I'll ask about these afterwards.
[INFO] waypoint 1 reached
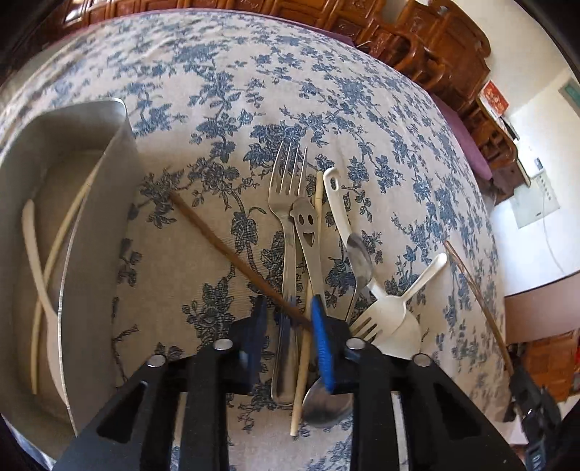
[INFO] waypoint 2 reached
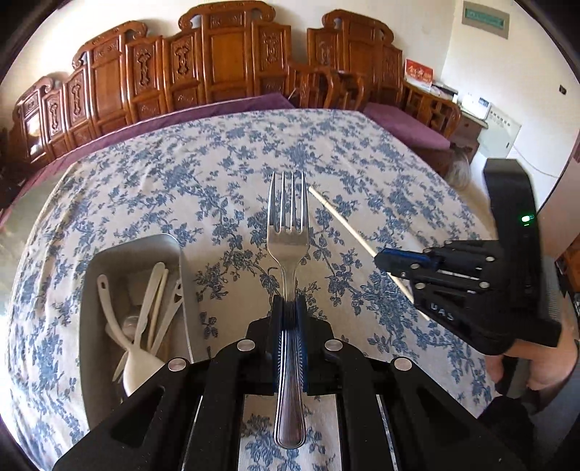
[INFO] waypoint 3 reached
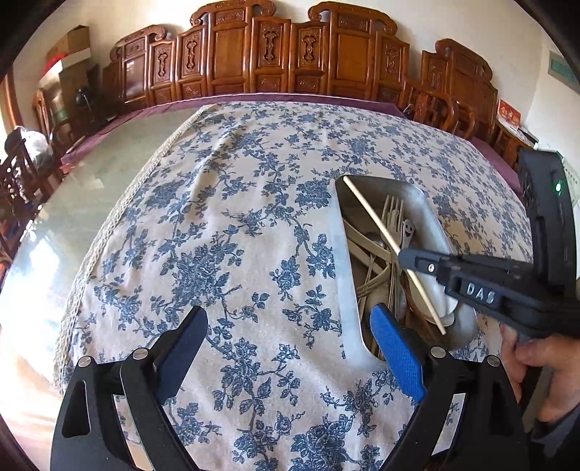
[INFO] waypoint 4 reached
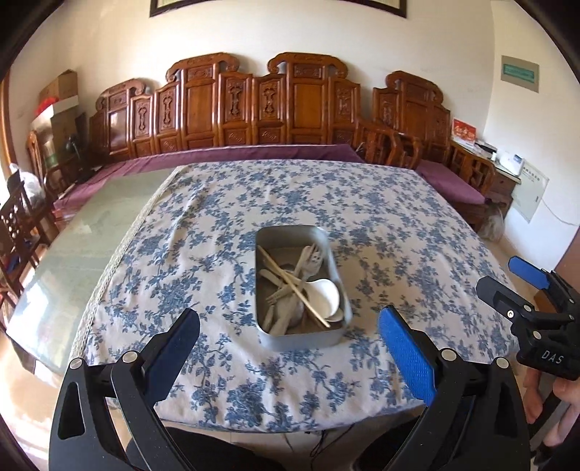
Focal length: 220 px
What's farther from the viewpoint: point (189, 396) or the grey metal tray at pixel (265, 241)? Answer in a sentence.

Of point (189, 396) and the grey metal tray at pixel (265, 241), the one with the larger depth is the grey metal tray at pixel (265, 241).

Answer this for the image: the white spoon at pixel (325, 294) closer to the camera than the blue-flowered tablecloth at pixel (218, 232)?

Yes.

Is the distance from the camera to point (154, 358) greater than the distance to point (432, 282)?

No.

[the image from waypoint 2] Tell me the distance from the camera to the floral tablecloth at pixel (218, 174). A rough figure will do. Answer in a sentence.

Along the camera's viewing axis, the floral tablecloth at pixel (218, 174) is 352 mm out.

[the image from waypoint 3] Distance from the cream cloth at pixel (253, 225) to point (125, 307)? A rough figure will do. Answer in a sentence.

Going straight from point (125, 307) to the cream cloth at pixel (253, 225) covers 185 mm.

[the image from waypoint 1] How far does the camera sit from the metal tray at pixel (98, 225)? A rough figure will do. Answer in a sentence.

The distance from the camera to the metal tray at pixel (98, 225) is 78 mm.

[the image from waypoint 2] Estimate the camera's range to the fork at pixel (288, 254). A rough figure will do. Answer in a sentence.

The fork at pixel (288, 254) is at a depth of 143 mm.

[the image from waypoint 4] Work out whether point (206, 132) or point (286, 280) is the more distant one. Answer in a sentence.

Of point (206, 132) and point (286, 280), the one farther from the camera is point (206, 132).

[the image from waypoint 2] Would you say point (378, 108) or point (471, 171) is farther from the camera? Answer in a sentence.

Of the two, point (378, 108) and point (471, 171), the farther is point (471, 171).

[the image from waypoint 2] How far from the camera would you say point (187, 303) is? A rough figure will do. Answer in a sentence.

Point (187, 303) lies at roughly 169 mm from the camera.

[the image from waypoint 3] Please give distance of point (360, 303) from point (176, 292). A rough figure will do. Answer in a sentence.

Measured point to point, point (360, 303) and point (176, 292) are 185 mm apart.

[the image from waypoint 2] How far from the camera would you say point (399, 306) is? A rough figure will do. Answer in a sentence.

From the lens, point (399, 306) is about 226 mm away.

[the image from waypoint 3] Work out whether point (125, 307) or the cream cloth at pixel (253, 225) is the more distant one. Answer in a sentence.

Given point (125, 307) and the cream cloth at pixel (253, 225), the farther one from the lens is the cream cloth at pixel (253, 225).

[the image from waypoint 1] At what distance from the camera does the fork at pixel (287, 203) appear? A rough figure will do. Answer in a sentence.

The scene depth at the fork at pixel (287, 203) is 157 mm.

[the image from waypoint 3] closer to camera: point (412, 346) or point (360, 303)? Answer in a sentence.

Between point (360, 303) and point (412, 346), the nearer to the camera turns out to be point (412, 346).

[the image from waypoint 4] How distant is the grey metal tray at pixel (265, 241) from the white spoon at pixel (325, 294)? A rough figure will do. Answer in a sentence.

The segment joining the white spoon at pixel (325, 294) and the grey metal tray at pixel (265, 241) has a length of 154 mm.

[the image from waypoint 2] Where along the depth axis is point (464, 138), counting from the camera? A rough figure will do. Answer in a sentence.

Along the camera's viewing axis, point (464, 138) is 1071 mm out.

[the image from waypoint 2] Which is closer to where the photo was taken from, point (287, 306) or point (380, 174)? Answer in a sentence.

Looking at point (287, 306) and point (380, 174), the camera sits closer to point (287, 306).

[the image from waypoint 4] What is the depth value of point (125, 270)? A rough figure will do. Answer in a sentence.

The range from the camera to point (125, 270) is 359 mm.

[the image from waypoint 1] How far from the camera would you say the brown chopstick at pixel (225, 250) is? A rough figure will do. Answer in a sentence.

The image puts the brown chopstick at pixel (225, 250) at a depth of 133 mm.

